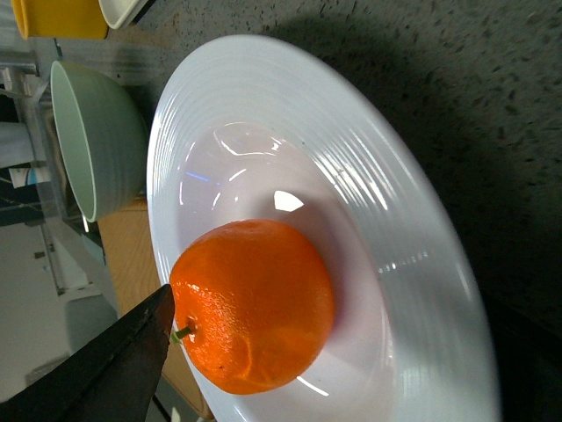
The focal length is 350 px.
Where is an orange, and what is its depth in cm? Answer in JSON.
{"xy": [250, 283], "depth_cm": 12.4}
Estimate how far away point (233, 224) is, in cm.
14.8
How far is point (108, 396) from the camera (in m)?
0.068
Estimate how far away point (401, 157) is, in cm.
8.0
